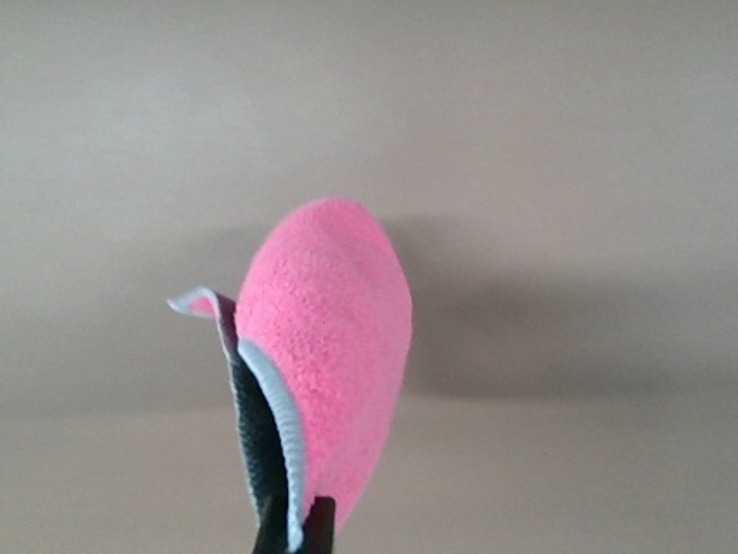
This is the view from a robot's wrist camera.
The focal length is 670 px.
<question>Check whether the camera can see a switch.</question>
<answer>No.</answer>
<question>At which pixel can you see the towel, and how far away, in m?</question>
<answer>(325, 342), 0.195 m</answer>
